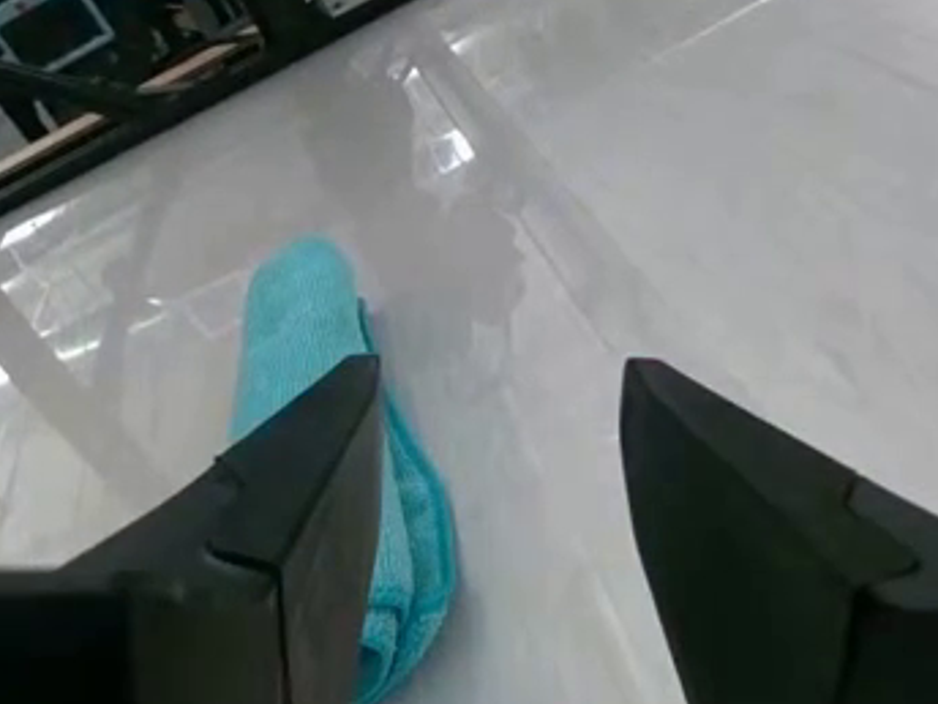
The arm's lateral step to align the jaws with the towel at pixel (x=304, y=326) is 56mm left.
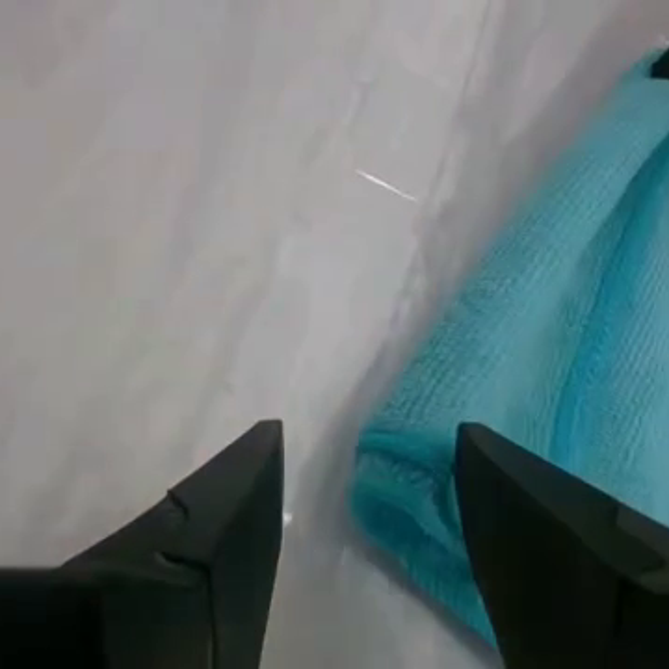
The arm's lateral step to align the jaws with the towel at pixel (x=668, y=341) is 99mm right.
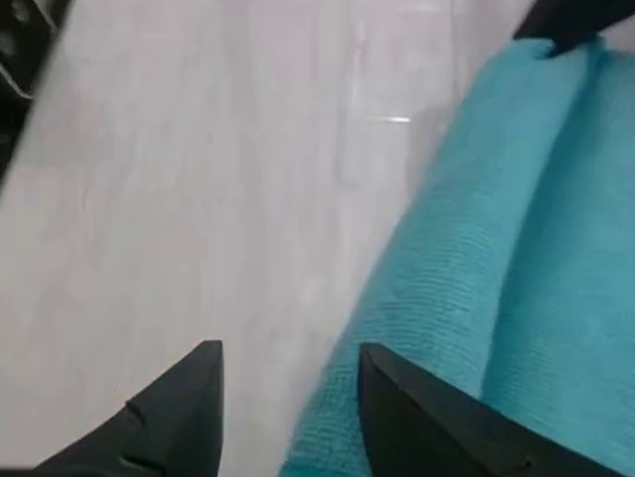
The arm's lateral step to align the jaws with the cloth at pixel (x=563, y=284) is 87mm right.
